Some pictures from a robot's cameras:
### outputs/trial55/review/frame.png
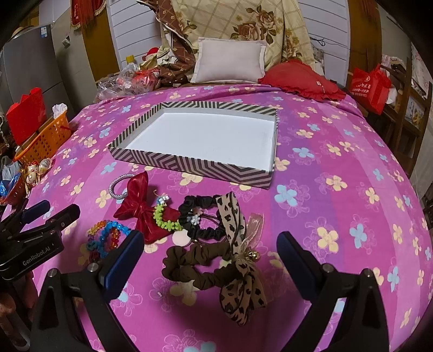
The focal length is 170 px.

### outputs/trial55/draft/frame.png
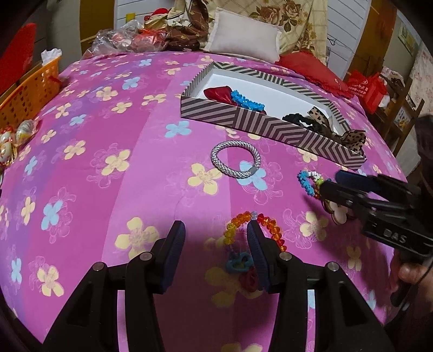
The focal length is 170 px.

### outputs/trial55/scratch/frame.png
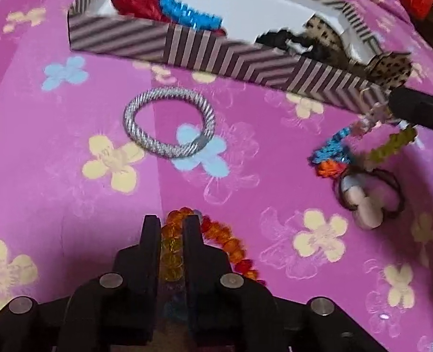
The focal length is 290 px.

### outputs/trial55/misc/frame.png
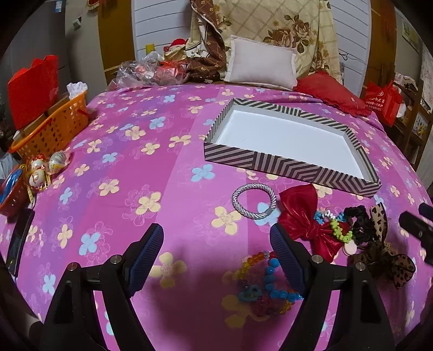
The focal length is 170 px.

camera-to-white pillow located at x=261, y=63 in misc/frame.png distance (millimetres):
717
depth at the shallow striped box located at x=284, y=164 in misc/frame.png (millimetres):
227
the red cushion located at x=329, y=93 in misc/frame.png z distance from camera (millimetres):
554
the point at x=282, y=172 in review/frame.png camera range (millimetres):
254
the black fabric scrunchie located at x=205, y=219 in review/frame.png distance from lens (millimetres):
213
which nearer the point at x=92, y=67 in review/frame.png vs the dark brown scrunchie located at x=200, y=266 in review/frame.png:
dark brown scrunchie located at x=200, y=266 in review/frame.png
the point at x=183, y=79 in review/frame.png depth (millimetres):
808
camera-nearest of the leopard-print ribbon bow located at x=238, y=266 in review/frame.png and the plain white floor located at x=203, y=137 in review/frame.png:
leopard-print ribbon bow
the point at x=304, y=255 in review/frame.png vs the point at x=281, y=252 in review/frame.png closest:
point at x=304, y=255 in review/frame.png
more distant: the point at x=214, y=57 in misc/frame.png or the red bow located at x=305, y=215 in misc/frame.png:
point at x=214, y=57 in misc/frame.png
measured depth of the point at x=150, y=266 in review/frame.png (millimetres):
175
